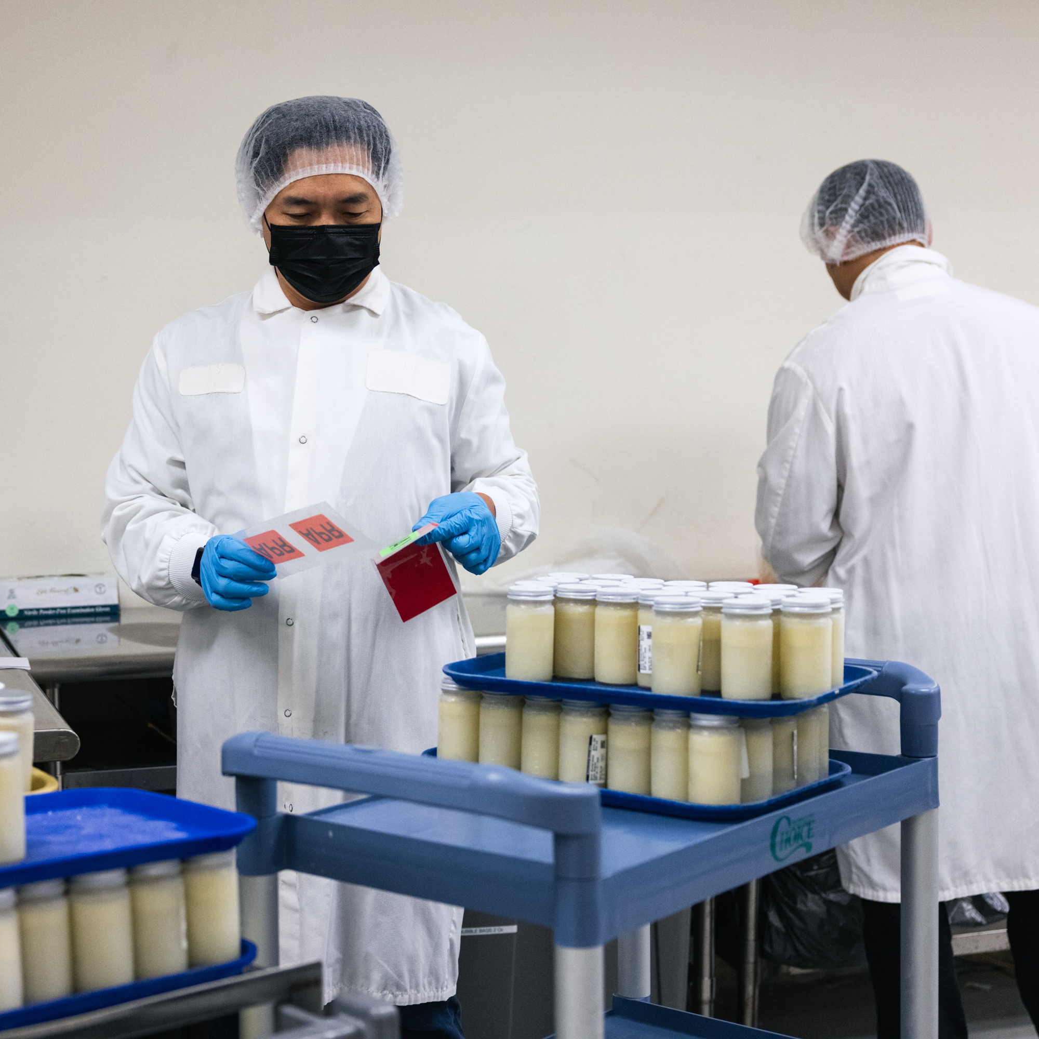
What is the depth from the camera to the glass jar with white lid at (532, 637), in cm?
155.2
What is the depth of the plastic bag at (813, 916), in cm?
303.3
